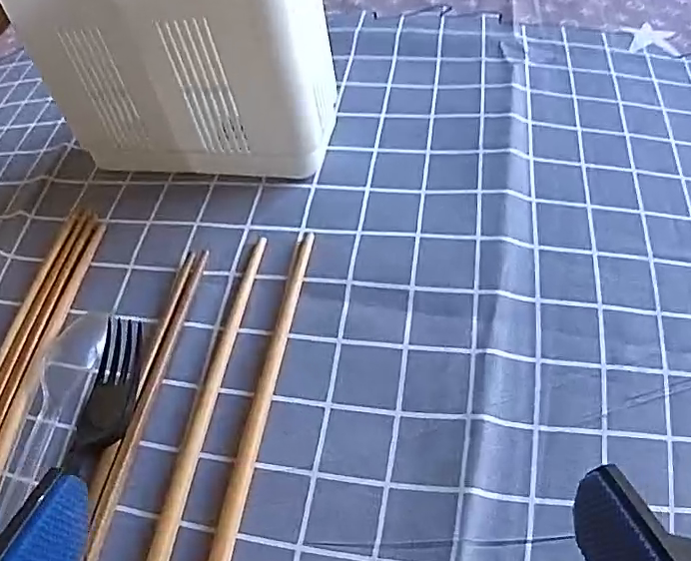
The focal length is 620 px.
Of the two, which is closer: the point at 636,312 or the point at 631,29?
the point at 636,312

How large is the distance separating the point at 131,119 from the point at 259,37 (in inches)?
3.53

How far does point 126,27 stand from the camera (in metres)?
0.23

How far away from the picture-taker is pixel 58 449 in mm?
227

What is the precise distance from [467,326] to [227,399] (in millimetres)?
98

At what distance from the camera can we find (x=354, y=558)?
191 mm

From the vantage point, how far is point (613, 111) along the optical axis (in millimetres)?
303

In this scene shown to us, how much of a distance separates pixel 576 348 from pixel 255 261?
140 millimetres

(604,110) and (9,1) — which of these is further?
(604,110)

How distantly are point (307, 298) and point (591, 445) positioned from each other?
0.417ft

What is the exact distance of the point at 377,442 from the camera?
0.21 meters

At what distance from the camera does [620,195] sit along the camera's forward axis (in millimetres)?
268

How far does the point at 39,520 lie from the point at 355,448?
13.8 centimetres

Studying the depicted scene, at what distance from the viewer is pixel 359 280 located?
0.26 m

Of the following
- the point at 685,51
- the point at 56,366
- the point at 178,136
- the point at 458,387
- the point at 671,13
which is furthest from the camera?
the point at 671,13

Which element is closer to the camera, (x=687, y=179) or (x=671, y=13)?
(x=687, y=179)

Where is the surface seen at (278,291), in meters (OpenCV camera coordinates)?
(-0.028, 0.005, 0.259)

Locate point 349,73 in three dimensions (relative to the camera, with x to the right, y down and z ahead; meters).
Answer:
(0.003, -0.121, 0.344)

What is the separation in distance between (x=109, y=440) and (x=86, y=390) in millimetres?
30

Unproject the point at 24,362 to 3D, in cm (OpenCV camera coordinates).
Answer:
(-14.6, 3.6, 25.2)

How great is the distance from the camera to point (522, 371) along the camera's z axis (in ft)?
0.73

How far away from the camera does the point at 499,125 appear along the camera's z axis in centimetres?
30.1

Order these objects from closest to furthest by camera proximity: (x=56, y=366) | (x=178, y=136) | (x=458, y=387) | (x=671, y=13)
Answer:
(x=458, y=387) < (x=56, y=366) < (x=178, y=136) < (x=671, y=13)
